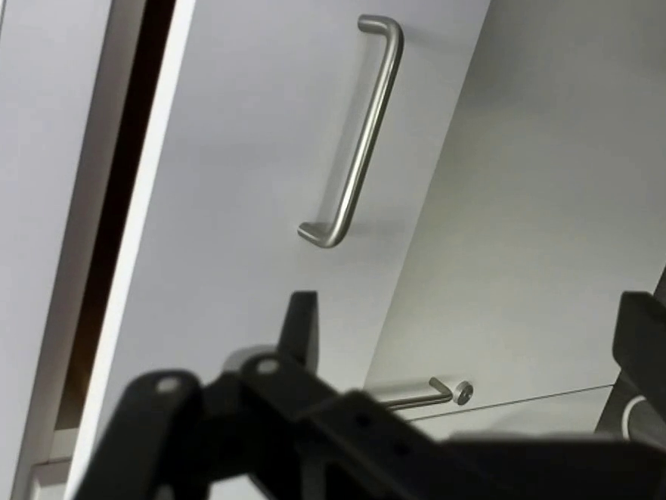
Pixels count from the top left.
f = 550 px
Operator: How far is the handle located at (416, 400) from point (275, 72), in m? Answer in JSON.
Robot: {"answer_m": 0.298}
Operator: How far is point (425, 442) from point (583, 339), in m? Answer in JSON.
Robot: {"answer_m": 0.660}
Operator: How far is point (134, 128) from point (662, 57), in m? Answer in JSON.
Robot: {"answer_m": 0.524}
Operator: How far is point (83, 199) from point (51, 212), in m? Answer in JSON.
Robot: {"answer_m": 0.016}
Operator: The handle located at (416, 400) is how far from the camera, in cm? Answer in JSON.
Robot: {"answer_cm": 44.5}
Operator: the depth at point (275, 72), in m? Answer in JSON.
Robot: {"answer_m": 0.242}
